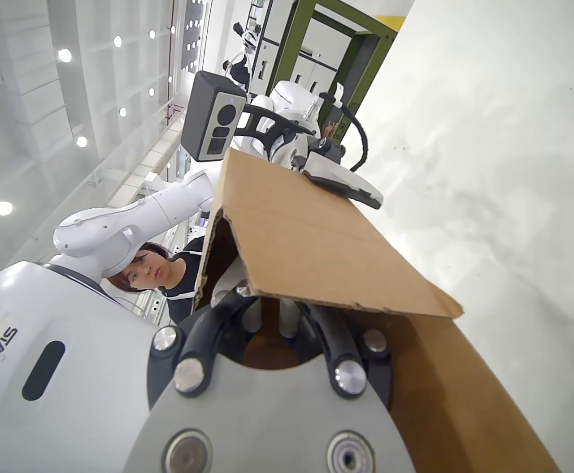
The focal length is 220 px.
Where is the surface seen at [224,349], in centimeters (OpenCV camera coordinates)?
(-2.0, 4.2, 6.9)

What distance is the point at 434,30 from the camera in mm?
298

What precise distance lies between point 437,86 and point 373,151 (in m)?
0.14

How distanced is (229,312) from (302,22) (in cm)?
79.4

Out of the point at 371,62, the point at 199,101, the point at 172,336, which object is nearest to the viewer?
the point at 172,336

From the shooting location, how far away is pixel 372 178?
15.80 inches

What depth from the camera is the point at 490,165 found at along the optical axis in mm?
213

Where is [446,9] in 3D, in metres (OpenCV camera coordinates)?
(0.237, -0.315, 0.277)

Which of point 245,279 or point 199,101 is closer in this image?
point 245,279

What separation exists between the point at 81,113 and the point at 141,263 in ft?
14.45

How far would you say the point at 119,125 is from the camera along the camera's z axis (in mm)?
4118

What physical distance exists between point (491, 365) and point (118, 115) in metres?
5.68

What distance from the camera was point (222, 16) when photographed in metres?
3.90

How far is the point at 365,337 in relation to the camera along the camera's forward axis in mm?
70

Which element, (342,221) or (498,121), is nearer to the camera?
(342,221)

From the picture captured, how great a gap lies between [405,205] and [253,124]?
0.24 m

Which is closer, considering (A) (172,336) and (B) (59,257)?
(A) (172,336)

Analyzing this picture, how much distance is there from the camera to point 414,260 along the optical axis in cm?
28.6

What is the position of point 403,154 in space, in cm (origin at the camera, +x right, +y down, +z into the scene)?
(18.9, -11.1, 33.5)

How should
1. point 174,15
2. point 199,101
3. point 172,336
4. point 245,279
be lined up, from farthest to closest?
point 174,15
point 199,101
point 245,279
point 172,336

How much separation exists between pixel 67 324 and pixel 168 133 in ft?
20.46

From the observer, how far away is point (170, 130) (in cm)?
538.0

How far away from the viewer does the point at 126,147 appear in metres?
4.45
